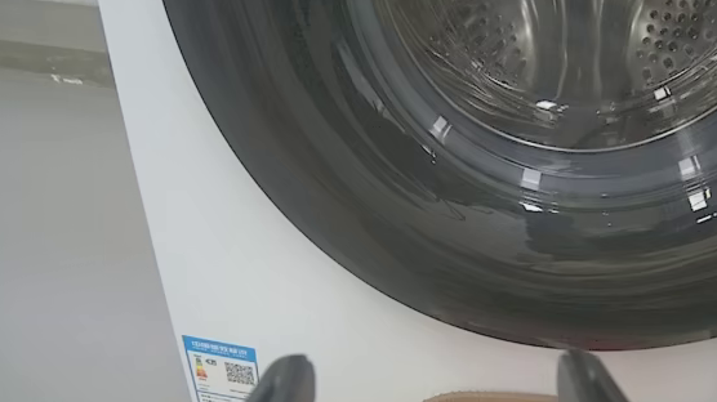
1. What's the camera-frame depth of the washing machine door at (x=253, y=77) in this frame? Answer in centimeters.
Its depth is about 39.3 centimeters.
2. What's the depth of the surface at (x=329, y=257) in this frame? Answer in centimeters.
Its depth is about 45.3 centimeters.
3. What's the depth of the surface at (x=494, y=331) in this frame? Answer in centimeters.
Its depth is about 44.3 centimeters.
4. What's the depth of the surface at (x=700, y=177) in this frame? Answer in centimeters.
Its depth is about 39.8 centimeters.
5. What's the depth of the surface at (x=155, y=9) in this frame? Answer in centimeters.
Its depth is about 43.1 centimeters.
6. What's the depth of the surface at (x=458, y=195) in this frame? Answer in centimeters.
Its depth is about 42.4 centimeters.
